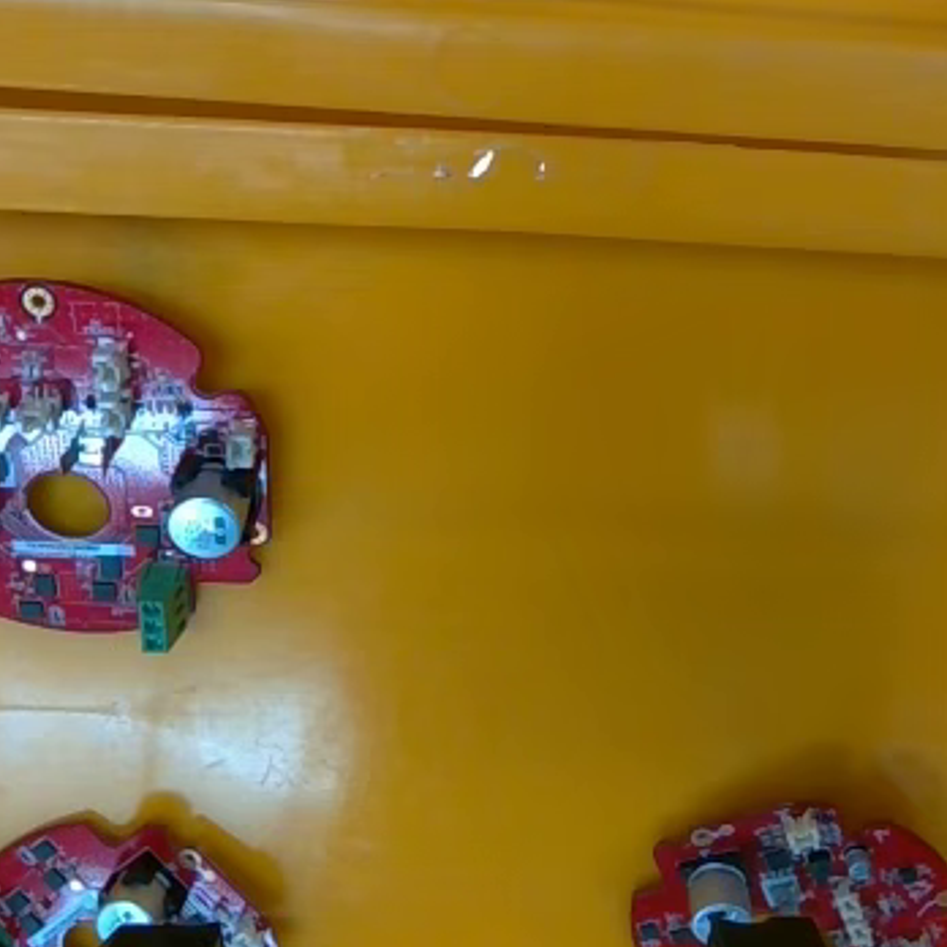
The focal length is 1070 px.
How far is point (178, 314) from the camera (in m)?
0.233
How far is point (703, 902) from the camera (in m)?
0.282
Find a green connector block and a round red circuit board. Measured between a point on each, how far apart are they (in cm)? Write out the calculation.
Green connector block: pixel (161, 594), depth ≈ 24.1 cm
Round red circuit board: pixel (31, 896), depth ≈ 28.7 cm
Difference across the image ≈ 10.1 cm
Depth difference = 28.7 − 24.1 = 4.6 cm
Straight-line distance = √(difference across the image² + depth difference²) = √(10.1² + 4.6²) = 11.1 cm
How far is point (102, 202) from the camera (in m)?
0.162
